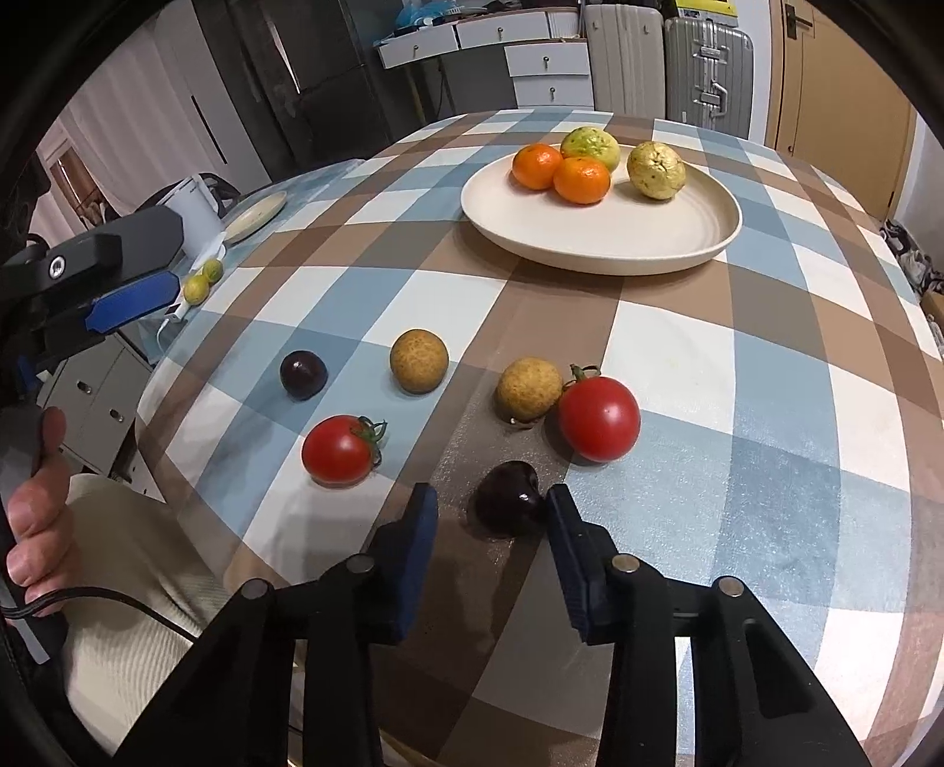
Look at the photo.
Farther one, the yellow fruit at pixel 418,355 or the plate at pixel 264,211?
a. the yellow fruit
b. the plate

b. the plate

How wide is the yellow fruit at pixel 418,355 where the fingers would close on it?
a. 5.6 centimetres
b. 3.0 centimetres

b. 3.0 centimetres

